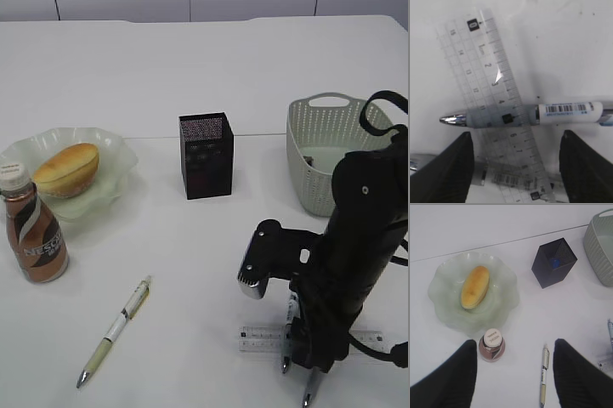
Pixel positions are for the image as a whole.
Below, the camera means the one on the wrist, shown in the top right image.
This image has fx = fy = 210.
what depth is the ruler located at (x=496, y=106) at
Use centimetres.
11.2 centimetres
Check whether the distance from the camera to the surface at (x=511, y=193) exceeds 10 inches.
No
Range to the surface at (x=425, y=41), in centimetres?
11.5 centimetres
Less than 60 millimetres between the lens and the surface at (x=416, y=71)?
No
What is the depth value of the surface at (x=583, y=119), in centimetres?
11.3 centimetres
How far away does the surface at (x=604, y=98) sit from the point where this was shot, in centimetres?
11.7 centimetres
